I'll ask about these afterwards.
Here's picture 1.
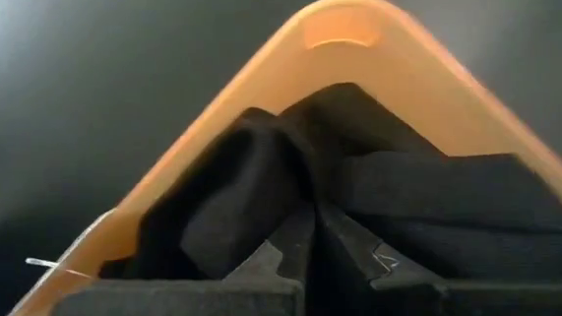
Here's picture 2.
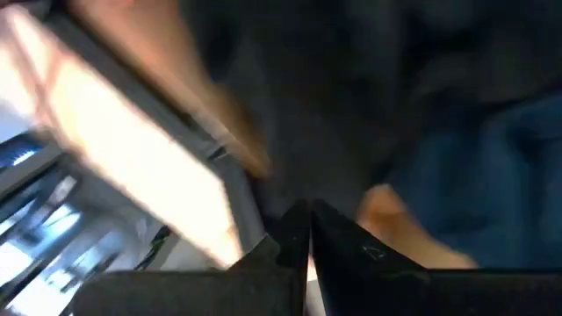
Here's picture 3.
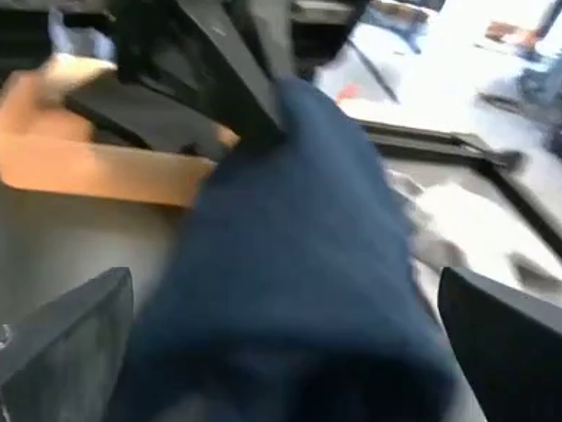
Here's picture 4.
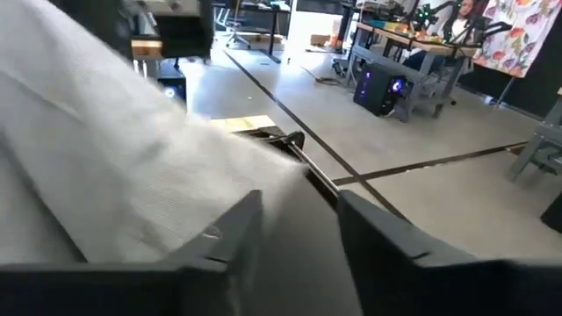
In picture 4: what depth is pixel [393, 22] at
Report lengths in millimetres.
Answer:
3565 mm.
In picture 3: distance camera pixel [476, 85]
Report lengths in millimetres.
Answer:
4118 mm.
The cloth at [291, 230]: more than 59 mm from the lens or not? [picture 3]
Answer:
Yes.
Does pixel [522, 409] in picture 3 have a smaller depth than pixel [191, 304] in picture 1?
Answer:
No.
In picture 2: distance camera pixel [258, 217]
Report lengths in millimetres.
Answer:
154 mm.
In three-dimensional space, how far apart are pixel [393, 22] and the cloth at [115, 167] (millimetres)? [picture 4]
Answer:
4104 mm.
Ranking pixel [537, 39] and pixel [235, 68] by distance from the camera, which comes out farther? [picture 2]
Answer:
Pixel [235, 68].
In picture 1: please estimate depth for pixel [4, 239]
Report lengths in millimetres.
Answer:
157 mm.
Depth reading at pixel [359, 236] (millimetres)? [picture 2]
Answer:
73 mm.
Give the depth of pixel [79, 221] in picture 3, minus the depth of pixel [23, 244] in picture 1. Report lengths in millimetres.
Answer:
290 mm.
